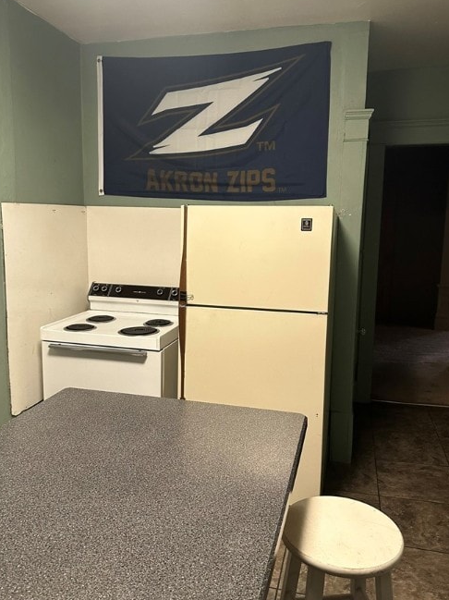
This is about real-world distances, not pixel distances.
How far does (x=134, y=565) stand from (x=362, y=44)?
8.84ft

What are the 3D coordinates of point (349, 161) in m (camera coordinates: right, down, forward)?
(0.70, -0.77, 2.70)

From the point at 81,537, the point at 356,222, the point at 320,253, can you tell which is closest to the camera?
the point at 81,537

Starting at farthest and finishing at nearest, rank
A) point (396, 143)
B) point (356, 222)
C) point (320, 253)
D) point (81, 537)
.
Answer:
point (396, 143) > point (356, 222) > point (320, 253) > point (81, 537)

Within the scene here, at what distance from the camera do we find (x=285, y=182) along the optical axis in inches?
110

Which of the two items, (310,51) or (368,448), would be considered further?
(368,448)

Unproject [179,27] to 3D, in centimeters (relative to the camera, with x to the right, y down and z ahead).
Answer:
(-25, -151, 265)

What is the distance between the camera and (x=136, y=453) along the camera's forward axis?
1185 mm

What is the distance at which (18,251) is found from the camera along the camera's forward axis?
2418mm

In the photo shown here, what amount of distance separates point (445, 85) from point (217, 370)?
8.45ft

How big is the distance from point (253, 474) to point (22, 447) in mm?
578

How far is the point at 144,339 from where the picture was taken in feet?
7.79

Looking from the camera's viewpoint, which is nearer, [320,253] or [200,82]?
[320,253]

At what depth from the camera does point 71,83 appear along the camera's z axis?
2864 mm

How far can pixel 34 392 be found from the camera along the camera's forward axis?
2.62 meters

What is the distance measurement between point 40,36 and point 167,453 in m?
2.38

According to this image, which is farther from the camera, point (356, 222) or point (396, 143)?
point (396, 143)

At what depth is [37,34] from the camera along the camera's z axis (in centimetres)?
250

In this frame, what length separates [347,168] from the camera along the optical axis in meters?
2.71

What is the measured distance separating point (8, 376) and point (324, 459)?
1771 mm

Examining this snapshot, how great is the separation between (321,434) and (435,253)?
5.18m

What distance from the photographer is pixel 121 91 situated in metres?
2.92

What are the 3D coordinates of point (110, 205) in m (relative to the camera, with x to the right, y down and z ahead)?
(-0.73, -0.60, 3.06)
